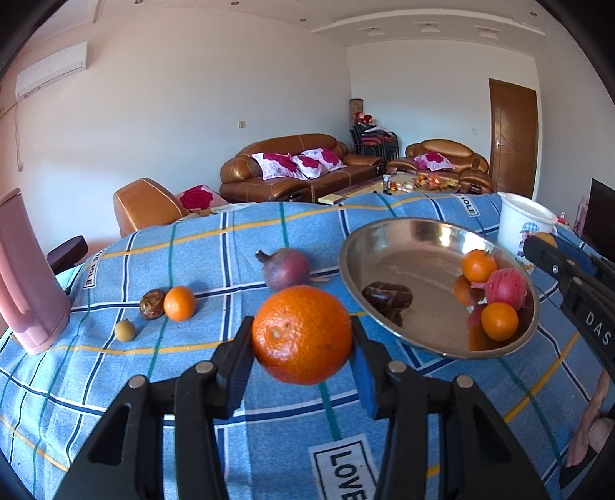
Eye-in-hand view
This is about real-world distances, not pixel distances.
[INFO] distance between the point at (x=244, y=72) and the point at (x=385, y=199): 2.97 m
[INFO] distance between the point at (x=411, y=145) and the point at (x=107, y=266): 4.13 m
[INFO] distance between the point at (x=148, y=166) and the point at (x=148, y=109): 0.60 m
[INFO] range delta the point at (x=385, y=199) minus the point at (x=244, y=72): -1.79 m
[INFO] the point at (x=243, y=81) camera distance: 2.17 m
